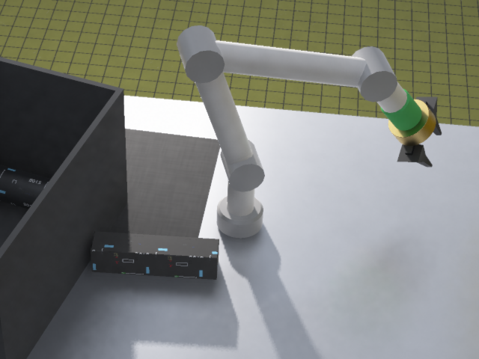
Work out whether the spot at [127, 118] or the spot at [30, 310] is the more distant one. spot at [127, 118]
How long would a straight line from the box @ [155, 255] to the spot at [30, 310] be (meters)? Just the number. 0.21
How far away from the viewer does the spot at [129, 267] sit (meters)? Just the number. 1.75
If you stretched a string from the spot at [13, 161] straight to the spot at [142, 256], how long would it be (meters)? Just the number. 0.30
